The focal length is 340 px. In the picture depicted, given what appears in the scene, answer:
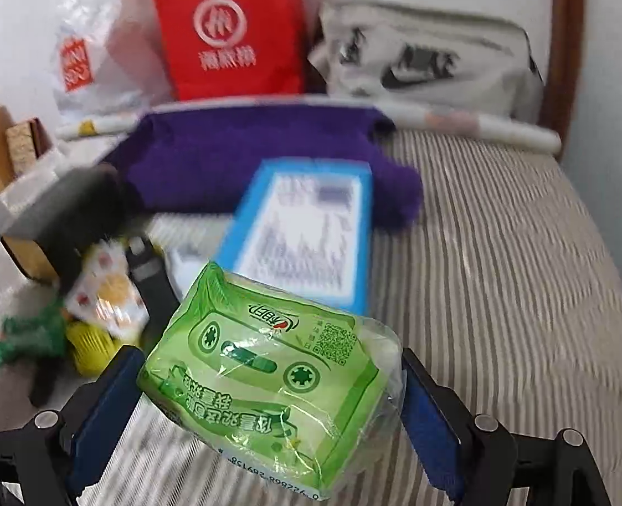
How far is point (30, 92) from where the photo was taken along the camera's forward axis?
24.69 inches

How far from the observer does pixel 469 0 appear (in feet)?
1.433

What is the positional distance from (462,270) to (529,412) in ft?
0.416

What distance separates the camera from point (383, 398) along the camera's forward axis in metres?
0.088

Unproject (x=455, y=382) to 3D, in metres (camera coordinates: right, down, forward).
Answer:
(0.094, 0.081, 0.193)

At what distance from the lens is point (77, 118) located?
50.7cm

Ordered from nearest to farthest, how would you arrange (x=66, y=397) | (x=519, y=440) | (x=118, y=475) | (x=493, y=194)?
(x=519, y=440) < (x=118, y=475) < (x=66, y=397) < (x=493, y=194)

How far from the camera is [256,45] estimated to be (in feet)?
1.496

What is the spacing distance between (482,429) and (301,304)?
0.064 meters

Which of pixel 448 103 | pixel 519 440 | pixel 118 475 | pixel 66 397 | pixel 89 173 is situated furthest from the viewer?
pixel 448 103

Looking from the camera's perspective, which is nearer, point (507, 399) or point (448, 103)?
point (507, 399)

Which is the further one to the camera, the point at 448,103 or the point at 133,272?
the point at 448,103

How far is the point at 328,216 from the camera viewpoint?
0.707 ft

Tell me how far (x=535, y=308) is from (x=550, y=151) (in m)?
0.317

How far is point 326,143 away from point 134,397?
0.371 meters

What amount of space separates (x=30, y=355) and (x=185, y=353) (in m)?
0.203

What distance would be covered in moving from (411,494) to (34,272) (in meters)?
0.354

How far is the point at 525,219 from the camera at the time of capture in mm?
309

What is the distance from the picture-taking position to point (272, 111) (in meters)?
0.438

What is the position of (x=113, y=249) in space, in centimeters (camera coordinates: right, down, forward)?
(-14.3, -0.3, 21.9)

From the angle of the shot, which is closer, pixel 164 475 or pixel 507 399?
pixel 164 475

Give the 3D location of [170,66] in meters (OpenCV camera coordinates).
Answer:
(-0.236, -0.329, 0.496)

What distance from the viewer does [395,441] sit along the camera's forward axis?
16.9cm
